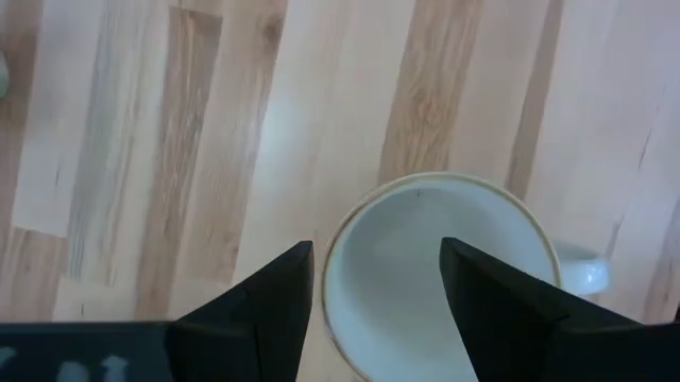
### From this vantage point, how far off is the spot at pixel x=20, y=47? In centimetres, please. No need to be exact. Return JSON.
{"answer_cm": 25}

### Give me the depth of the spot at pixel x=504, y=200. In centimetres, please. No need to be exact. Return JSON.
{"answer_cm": 14}

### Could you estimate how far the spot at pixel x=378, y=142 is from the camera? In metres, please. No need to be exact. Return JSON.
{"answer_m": 0.25}

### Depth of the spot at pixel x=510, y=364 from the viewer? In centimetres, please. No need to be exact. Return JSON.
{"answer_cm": 7}

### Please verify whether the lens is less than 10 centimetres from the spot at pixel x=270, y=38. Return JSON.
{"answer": false}

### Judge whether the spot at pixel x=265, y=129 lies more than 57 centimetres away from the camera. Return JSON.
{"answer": false}

